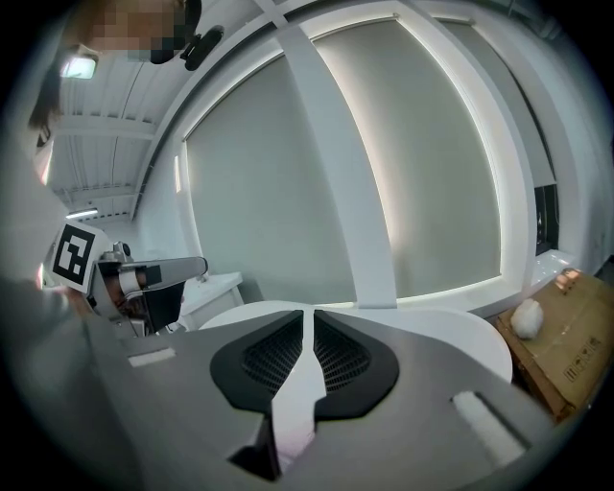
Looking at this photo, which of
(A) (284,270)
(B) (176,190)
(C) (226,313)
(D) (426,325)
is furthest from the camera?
(B) (176,190)

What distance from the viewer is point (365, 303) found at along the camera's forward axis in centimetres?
69.2

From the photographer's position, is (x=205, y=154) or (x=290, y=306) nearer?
(x=290, y=306)

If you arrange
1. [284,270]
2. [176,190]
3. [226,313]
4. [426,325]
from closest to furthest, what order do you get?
[426,325] → [226,313] → [284,270] → [176,190]

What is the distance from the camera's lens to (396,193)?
0.676 m

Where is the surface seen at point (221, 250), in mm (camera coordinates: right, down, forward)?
(-812, 92, 1244)

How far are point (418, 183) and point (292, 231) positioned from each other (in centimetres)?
78.8

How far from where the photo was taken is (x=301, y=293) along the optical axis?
1005mm

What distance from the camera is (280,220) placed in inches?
37.48

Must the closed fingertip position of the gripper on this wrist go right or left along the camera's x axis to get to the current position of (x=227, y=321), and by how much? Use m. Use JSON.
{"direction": "left", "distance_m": 0.427}

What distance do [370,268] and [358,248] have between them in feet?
0.365

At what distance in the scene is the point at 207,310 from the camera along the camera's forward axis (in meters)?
0.724

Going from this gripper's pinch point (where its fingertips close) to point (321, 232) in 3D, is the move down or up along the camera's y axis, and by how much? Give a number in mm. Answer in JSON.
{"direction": "up", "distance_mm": 104}

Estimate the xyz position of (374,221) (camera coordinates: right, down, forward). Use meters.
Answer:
(0.298, -0.089, 0.610)

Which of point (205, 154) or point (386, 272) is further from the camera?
point (205, 154)

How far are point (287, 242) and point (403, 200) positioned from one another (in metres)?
0.739

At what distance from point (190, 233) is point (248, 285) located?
873 millimetres

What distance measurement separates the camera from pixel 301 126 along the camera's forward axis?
77.4 cm

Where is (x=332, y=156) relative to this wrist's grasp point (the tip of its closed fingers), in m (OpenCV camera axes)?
(0.124, -0.452, 0.520)

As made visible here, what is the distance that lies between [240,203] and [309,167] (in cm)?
60.4

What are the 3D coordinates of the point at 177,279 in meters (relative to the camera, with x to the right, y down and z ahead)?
(-0.152, 0.045, 0.134)

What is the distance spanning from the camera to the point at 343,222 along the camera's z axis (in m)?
0.670

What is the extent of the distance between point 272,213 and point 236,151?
61.8 centimetres

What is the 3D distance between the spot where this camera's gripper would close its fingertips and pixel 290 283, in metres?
0.960

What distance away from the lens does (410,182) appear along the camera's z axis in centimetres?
63.7

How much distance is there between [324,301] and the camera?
0.953 meters

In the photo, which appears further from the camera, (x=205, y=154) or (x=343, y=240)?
(x=205, y=154)
